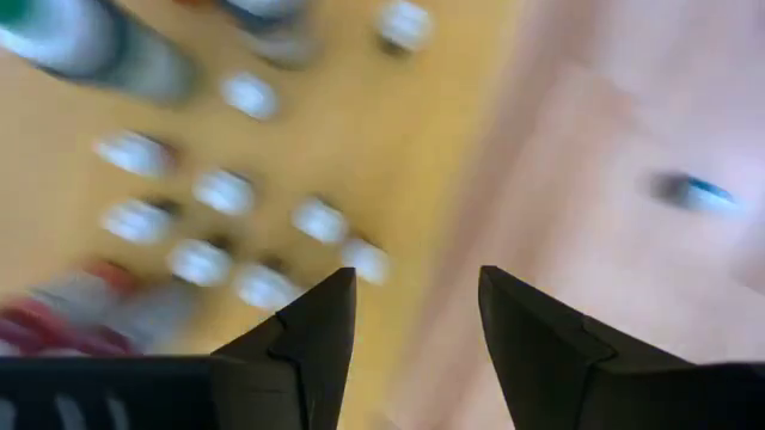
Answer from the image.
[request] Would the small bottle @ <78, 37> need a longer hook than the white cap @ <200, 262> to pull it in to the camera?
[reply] No
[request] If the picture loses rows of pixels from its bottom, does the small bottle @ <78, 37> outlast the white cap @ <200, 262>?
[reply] Yes
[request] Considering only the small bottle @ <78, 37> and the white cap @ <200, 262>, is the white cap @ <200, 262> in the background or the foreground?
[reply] The background
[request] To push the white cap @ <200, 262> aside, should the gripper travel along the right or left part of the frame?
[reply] Left
